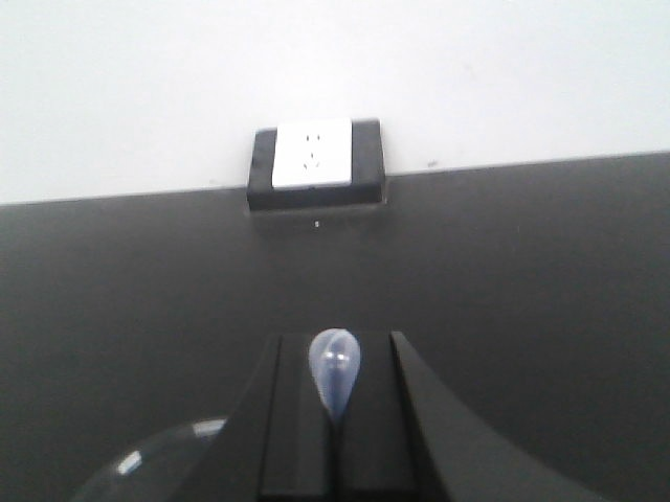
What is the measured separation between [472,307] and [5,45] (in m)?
0.594

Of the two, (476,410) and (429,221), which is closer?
(476,410)

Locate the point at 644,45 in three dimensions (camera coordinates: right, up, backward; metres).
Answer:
(0.311, 0.192, -0.519)

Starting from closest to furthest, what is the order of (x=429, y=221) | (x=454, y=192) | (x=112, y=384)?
1. (x=112, y=384)
2. (x=429, y=221)
3. (x=454, y=192)

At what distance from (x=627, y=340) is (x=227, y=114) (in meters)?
0.473

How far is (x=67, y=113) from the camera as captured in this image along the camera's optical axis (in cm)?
63.0

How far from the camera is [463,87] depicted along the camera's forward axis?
56.6cm

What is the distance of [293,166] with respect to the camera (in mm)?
563

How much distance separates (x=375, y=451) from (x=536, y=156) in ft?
1.866

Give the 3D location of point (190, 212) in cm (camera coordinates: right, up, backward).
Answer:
(-16.4, 2.6, -59.0)

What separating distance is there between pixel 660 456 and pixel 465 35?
0.434 m

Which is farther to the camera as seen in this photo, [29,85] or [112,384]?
[29,85]

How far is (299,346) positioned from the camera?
0.352 feet

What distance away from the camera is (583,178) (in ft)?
1.746

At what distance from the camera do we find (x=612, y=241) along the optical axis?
41.6cm

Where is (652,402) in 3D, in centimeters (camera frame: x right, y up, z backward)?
(16.4, -8.6, -26.7)

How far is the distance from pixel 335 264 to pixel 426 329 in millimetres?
123

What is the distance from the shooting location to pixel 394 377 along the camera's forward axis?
0.099 metres

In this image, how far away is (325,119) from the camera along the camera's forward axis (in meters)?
0.602

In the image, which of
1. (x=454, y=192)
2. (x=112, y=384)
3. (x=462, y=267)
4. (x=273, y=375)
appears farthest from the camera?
(x=454, y=192)

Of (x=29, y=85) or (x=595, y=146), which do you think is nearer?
(x=595, y=146)

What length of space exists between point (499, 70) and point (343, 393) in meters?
0.530

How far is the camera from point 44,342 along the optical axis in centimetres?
39.7
